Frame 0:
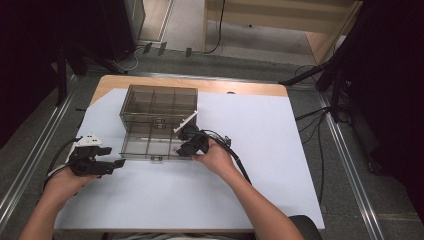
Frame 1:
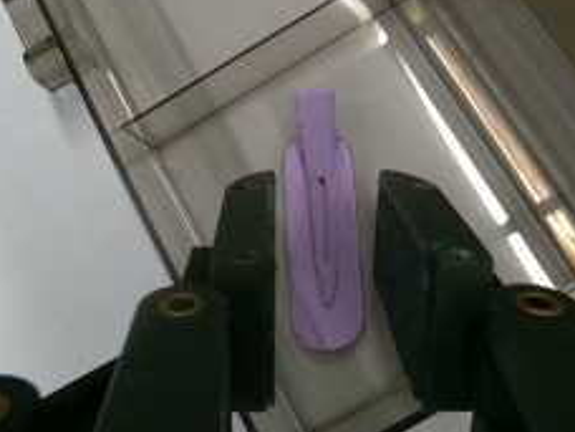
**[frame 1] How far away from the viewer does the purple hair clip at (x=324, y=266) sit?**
The purple hair clip at (x=324, y=266) sits about 0.096 metres away.

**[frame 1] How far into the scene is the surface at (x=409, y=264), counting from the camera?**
0.079 metres.

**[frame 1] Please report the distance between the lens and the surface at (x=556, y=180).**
Roughly 0.115 metres.

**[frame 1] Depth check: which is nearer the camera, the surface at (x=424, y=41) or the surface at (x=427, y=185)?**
Pretty sure it's the surface at (x=427, y=185).

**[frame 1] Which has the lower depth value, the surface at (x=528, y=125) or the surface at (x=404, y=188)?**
The surface at (x=404, y=188), by the look of it.

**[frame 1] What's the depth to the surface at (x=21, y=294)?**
Approximately 0.127 metres.

